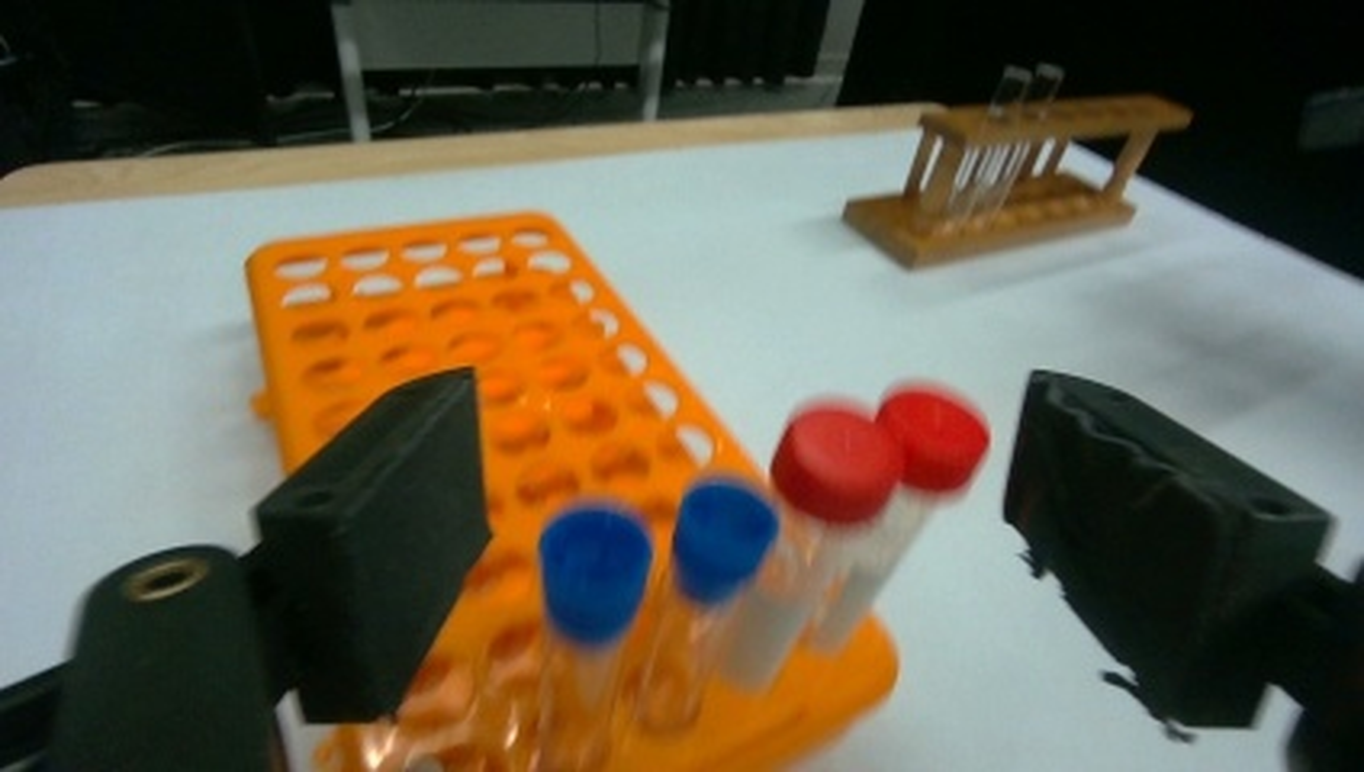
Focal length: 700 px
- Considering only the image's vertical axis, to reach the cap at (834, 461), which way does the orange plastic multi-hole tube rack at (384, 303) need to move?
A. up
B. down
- B
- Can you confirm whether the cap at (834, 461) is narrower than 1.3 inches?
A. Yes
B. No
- A
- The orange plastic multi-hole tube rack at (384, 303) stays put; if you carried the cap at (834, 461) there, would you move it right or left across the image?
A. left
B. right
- A
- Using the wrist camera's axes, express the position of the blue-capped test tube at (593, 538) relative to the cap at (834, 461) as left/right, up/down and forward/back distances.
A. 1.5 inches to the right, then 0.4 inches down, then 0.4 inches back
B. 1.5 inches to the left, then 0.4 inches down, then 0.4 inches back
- B
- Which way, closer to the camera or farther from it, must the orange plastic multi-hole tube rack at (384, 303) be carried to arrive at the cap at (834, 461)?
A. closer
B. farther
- A
